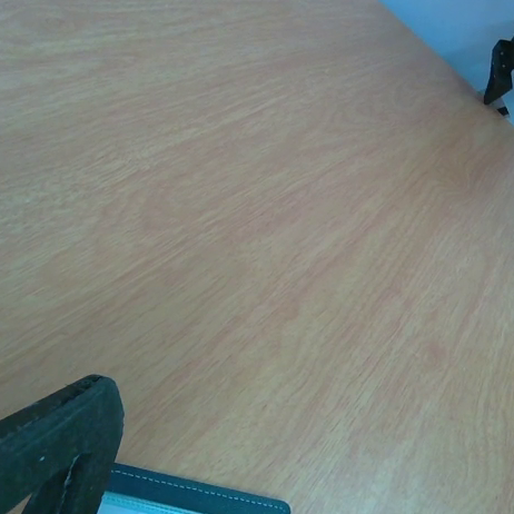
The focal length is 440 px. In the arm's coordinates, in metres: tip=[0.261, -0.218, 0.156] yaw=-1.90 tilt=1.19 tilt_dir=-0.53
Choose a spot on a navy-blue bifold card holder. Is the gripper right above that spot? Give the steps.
Navy-blue bifold card holder: at (138, 493)
Going straight down, the gripper lands at: (182, 500)
Offset right in the image ≈ -0.019 m
Offset up in the image ≈ 0.001 m
Image right, in the arm's axes = (cos(yaw), sin(yaw)) = (cos(-1.90), sin(-1.90)) = (-0.323, -0.946)
Image up, in the arm's axes = (-sin(yaw), cos(yaw)) = (0.946, -0.323)
Move = offset right × image right + offset up × image up = -0.019 × (-0.323, -0.946) + 0.001 × (0.946, -0.323) = (0.007, 0.018) m
New position = tip + move = (0.261, -0.218) + (0.007, 0.018) = (0.268, -0.200) m
Distance to move = √(0.007² + 0.018²) = 0.019 m
Lined up (within 0.02 m)? 0.019 < 0.02, so yes
